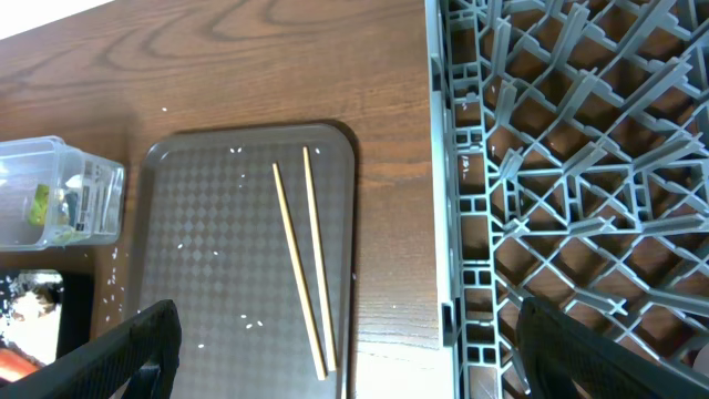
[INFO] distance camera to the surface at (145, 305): 454 mm
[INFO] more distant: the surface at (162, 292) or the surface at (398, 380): The surface at (162, 292)
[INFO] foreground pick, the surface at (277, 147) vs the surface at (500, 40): The surface at (500, 40)
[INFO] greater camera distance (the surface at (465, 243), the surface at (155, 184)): The surface at (155, 184)
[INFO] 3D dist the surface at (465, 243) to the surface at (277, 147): 237 mm
